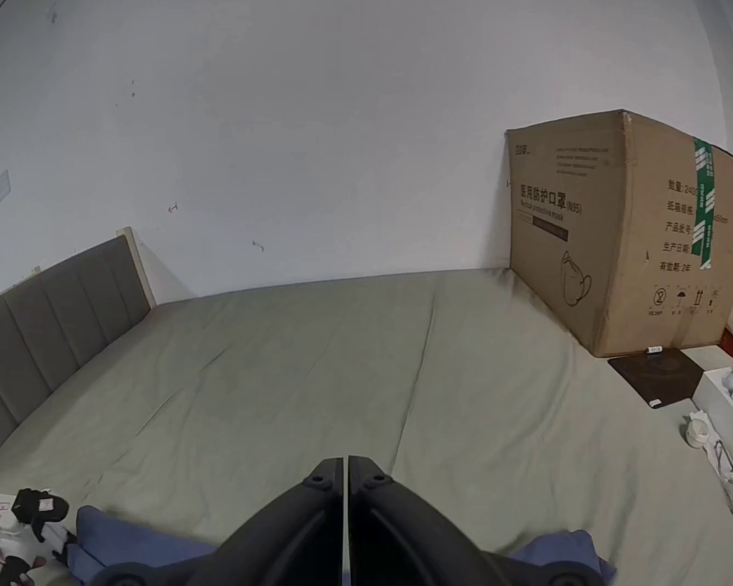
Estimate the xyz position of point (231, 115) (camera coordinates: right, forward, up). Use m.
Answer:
(-0.461, 0.944, 0.650)

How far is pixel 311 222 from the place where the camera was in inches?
42.93

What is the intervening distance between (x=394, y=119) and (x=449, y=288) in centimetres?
58.4

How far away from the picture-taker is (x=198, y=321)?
941mm

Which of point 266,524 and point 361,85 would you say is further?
point 361,85

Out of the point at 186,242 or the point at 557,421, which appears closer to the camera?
the point at 557,421

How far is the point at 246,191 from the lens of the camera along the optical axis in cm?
105.2

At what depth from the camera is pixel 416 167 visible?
3.309 feet

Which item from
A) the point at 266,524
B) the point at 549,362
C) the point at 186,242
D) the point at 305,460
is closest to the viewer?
the point at 266,524

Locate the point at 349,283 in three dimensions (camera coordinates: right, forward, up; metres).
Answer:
(-0.058, 1.081, 0.035)

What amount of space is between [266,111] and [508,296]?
0.990 meters

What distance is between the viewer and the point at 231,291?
1.194 m

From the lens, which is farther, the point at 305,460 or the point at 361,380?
the point at 361,380

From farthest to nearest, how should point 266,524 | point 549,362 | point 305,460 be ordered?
point 549,362 → point 305,460 → point 266,524

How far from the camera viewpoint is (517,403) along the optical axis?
0.461m

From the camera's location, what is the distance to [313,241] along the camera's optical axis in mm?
1118

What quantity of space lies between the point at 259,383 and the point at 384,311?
39.2 centimetres

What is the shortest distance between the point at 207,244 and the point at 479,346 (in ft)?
3.438

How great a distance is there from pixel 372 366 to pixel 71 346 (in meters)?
1.003

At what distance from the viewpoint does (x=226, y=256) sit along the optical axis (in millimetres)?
1145

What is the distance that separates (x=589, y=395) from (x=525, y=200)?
664 mm

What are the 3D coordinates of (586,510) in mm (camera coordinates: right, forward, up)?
(285, 260, -256)

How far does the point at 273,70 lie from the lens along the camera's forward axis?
885 mm
